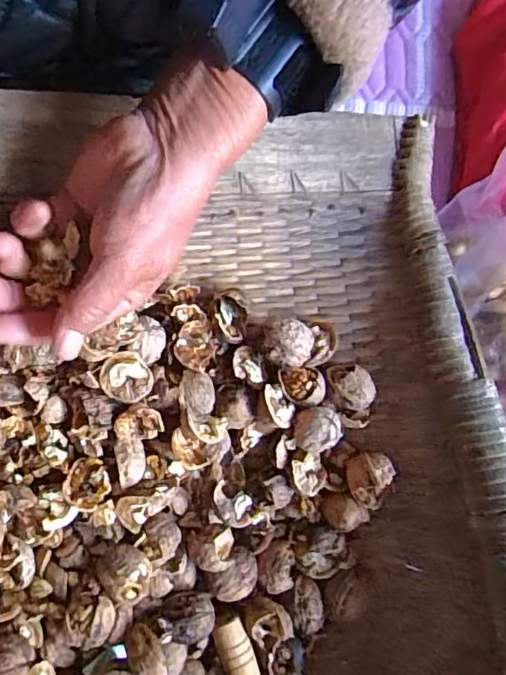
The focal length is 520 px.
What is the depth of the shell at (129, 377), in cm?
31.3
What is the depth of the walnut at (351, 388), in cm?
35.1
